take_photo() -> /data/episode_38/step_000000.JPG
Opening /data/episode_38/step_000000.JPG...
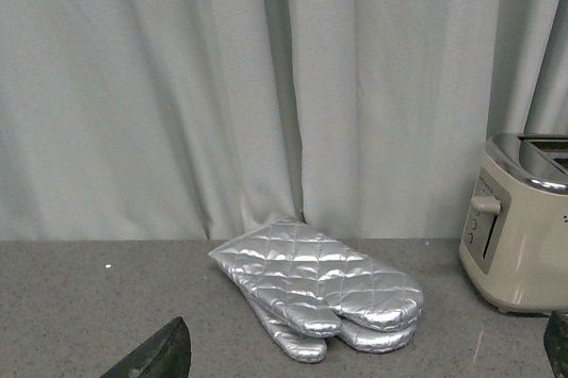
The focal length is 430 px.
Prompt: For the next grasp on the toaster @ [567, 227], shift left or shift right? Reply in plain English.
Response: Looks like right.

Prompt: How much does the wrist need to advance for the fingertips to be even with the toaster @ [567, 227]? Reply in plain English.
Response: About 32.3 cm, forward only.

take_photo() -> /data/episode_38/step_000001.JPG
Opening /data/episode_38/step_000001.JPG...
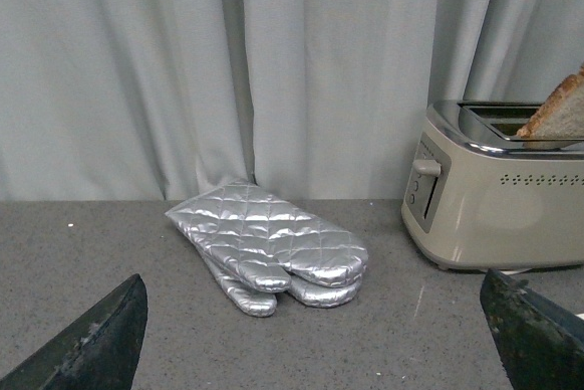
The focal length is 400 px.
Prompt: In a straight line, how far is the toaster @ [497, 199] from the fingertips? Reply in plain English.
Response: Looks like 43.7 cm.

